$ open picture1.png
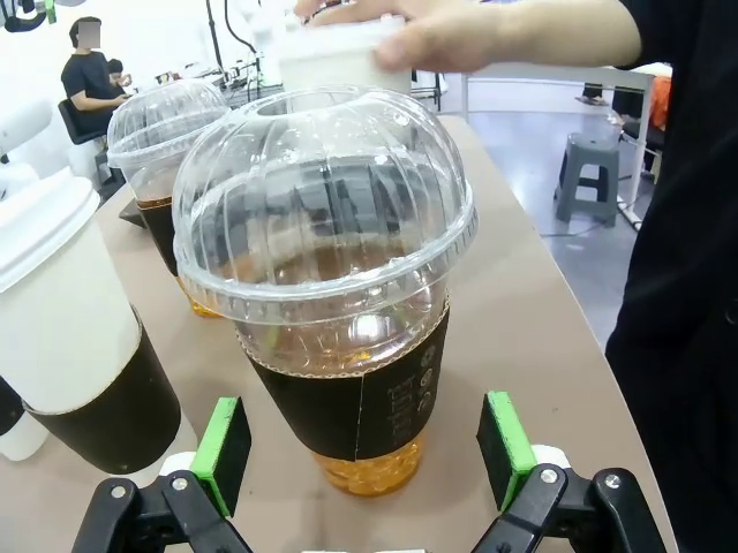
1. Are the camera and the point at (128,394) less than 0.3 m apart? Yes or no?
Yes.
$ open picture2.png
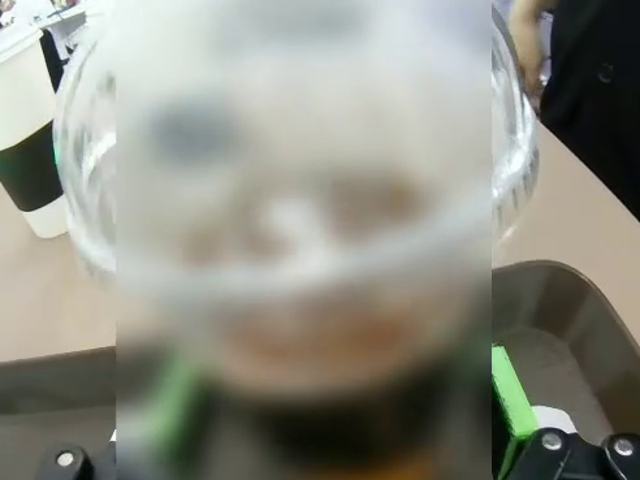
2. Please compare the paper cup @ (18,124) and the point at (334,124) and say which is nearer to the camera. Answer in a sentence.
Pretty sure it's the point at (334,124).
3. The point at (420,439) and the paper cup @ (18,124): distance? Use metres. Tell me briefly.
0.335 m
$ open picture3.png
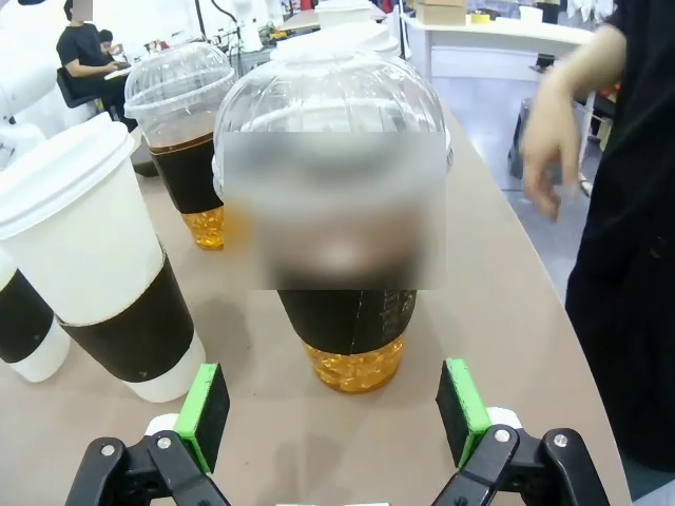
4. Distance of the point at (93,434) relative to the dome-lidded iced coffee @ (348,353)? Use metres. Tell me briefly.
About 0.188 m.
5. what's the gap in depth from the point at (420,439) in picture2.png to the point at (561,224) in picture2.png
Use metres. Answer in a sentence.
That's about 0.187 m.
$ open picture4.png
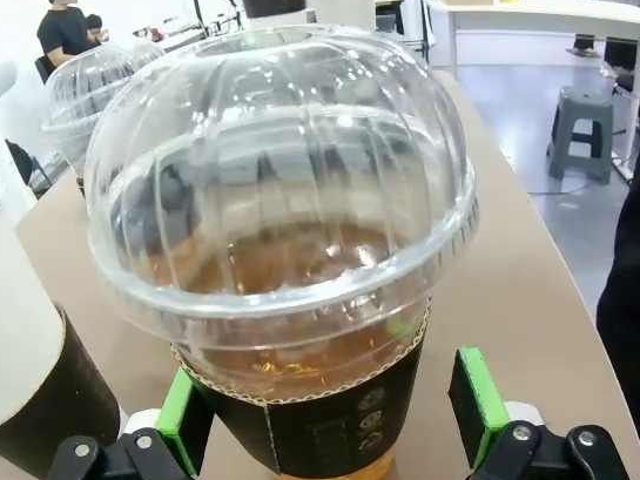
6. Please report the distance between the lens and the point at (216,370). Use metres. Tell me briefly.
0.097 m from the camera.
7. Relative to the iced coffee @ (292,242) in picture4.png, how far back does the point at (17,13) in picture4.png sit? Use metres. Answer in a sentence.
That's about 2.179 m.
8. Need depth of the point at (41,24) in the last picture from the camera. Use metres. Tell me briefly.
Estimated at 2.170 m.
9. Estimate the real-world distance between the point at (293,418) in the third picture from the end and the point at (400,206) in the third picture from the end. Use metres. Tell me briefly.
About 0.044 m.
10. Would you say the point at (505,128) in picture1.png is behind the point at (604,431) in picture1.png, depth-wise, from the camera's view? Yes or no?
Yes.
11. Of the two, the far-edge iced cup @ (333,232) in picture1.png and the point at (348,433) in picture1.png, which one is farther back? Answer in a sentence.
The point at (348,433) in picture1.png is the more distant one.
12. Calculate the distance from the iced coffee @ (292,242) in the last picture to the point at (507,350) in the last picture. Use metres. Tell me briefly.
Looks like 0.179 m.
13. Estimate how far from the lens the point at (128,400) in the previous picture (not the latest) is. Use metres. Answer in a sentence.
I'd estimate 0.225 m.
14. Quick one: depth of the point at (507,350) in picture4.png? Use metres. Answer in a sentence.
The depth is 0.214 m.
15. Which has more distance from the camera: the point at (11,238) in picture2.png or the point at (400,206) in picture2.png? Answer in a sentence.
The more distant is the point at (11,238) in picture2.png.
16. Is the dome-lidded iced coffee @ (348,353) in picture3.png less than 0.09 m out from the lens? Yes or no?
No.
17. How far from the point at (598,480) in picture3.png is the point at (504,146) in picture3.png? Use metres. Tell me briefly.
Roughly 2.658 m in a straight line.
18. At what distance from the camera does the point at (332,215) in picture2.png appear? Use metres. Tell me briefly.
Somewhere near 0.081 m.
